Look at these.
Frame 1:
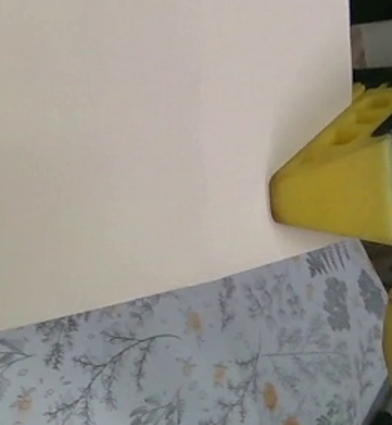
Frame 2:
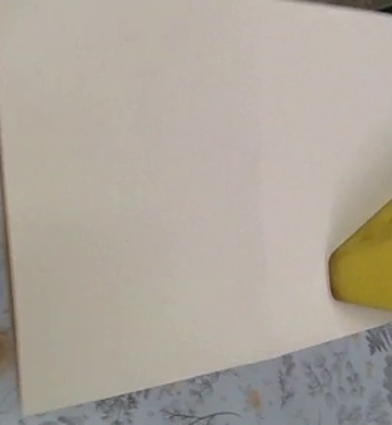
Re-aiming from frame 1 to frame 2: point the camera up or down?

up

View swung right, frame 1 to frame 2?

no

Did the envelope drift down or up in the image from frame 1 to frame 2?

down

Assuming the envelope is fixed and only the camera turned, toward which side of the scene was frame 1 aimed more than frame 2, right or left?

right

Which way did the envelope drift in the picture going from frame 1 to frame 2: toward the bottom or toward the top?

toward the bottom

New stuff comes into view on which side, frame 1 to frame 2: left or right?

left

